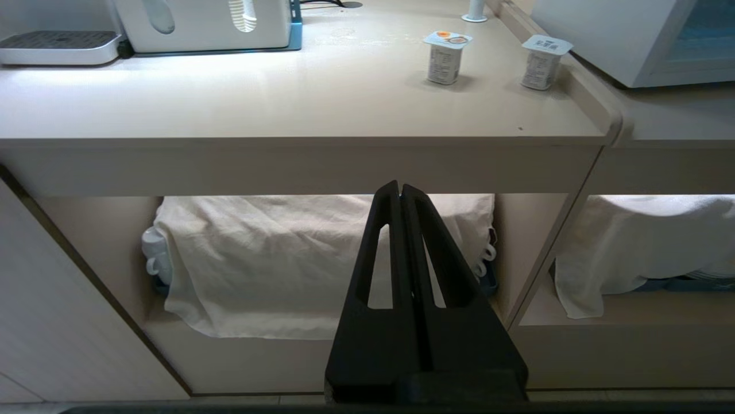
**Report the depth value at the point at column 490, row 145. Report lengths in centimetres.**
48.1 centimetres

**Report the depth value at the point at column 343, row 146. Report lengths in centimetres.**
47.8 centimetres

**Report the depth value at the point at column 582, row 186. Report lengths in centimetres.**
55.0 centimetres

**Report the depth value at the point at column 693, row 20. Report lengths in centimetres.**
63.0 centimetres

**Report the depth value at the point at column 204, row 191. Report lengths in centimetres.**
52.8 centimetres

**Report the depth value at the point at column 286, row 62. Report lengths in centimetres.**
64.2 centimetres

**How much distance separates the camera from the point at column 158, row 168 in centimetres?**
49.6 centimetres

